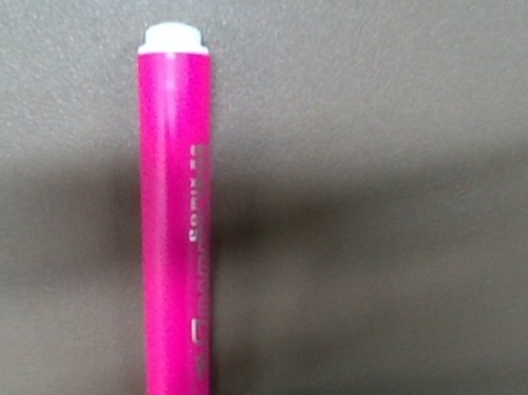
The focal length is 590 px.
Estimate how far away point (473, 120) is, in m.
0.128
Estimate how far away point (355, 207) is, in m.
0.132
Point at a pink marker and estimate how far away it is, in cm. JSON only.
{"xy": [174, 58], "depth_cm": 11.2}
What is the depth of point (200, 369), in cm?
13.1
